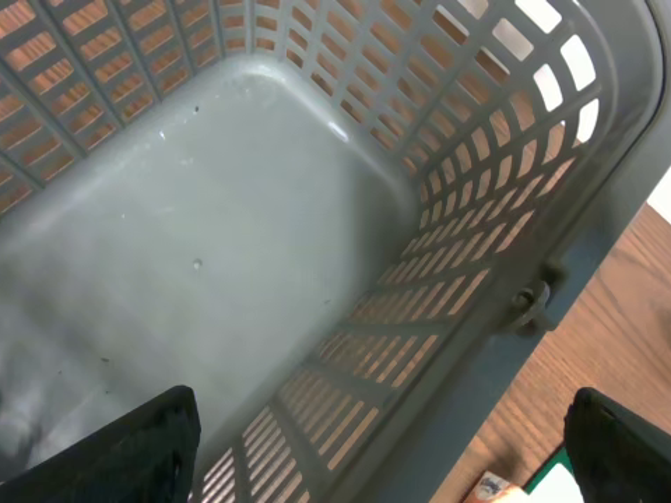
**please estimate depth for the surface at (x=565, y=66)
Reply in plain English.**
The camera sees the surface at (x=565, y=66) at a depth of 22.3 centimetres.

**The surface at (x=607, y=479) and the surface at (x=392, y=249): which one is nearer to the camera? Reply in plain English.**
Between the surface at (x=607, y=479) and the surface at (x=392, y=249), the one closer to the camera is the surface at (x=607, y=479).

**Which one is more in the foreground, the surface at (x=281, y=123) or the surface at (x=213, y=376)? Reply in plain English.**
In the depth comparison of the surface at (x=281, y=123) and the surface at (x=213, y=376), the closer one is the surface at (x=213, y=376).

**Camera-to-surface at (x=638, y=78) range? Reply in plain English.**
The camera depth at the surface at (x=638, y=78) is 17.7 centimetres.

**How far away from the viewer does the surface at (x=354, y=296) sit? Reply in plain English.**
The surface at (x=354, y=296) is at a depth of 38.6 centimetres.

